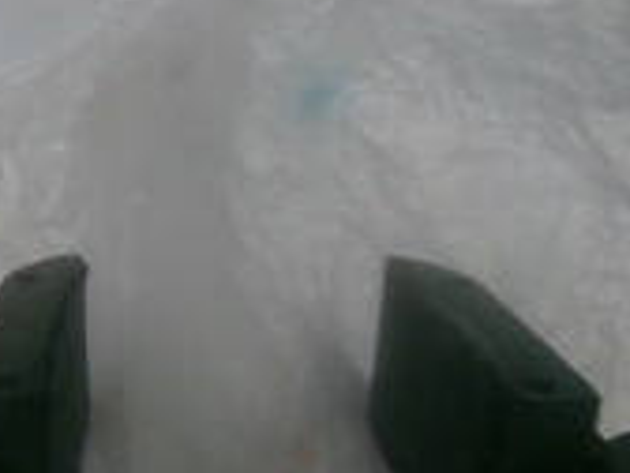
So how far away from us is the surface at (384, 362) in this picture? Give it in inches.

3.6 in, roughly.

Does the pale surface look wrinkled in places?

Yes, the pale surface has wrinkles in it.

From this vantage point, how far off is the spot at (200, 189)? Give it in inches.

The depth is 4.8 in.

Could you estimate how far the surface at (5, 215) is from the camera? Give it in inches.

I'd estimate 4.6 in.

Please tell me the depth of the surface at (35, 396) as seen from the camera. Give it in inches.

Estimated at 2.6 in.

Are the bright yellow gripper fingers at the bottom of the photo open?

The gripper fingers are apart, but they are dark, not bright yellow.

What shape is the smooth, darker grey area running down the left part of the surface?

A long, roughly straight strip

